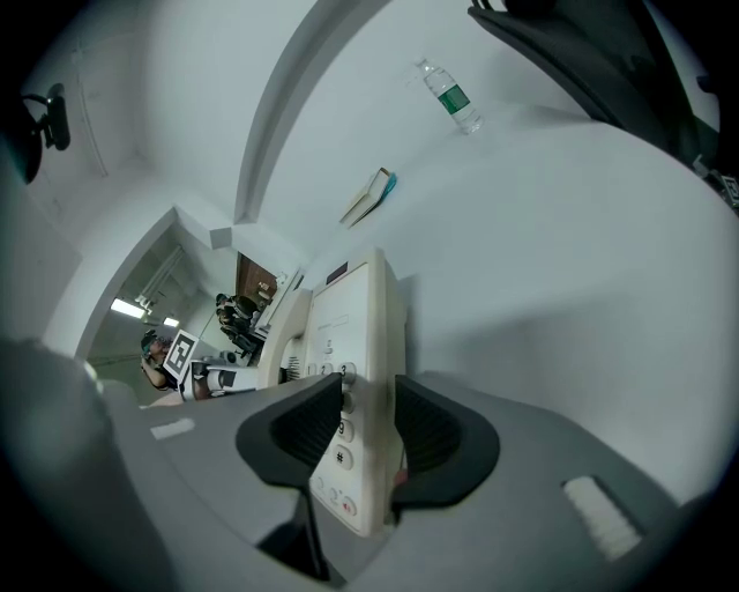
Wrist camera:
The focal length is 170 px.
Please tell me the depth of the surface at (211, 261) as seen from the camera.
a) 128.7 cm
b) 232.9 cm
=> b) 232.9 cm
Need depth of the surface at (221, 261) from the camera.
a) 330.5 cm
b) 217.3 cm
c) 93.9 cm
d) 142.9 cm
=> b) 217.3 cm
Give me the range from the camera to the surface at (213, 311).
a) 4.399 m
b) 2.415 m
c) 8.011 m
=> a) 4.399 m
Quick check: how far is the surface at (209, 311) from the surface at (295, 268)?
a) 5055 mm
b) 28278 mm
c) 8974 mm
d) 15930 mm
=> a) 5055 mm
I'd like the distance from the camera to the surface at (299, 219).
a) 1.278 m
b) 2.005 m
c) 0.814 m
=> a) 1.278 m
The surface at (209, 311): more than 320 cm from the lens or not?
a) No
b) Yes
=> b) Yes
